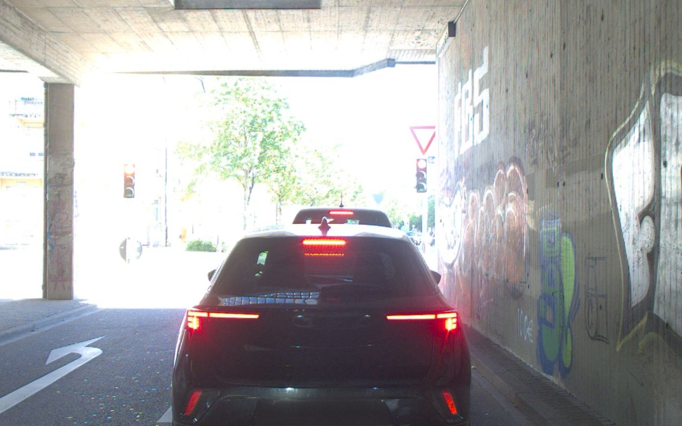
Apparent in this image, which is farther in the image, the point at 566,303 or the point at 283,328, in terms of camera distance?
the point at 566,303

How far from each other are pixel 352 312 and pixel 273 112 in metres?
50.6

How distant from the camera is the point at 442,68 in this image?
15.4 meters

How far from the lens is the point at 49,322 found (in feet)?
40.0

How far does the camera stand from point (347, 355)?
425 centimetres

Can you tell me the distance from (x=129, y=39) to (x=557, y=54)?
30.4 ft

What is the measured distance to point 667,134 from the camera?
5197 millimetres

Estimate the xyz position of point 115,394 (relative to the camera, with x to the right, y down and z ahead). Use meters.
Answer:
(-2.04, 1.57, 7.20)

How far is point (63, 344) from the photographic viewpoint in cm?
1032

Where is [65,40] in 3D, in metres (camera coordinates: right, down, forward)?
(-4.99, -2.98, 14.54)

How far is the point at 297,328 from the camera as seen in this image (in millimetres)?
4275

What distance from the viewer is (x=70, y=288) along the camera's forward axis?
15.4 metres

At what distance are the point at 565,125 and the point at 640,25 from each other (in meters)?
1.84

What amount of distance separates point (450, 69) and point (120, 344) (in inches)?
297

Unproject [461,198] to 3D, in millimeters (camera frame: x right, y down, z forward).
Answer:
(2007, -236, 13177)

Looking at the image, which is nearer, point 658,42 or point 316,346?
point 316,346

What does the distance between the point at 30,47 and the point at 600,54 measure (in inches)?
392

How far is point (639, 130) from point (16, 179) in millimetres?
47020

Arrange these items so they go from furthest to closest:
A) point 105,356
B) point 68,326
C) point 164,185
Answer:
1. point 164,185
2. point 68,326
3. point 105,356

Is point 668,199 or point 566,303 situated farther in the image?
point 566,303

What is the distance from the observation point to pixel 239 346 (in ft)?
14.3

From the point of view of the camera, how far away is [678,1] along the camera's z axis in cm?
505

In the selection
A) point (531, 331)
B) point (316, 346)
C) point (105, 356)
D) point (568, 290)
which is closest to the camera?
point (316, 346)
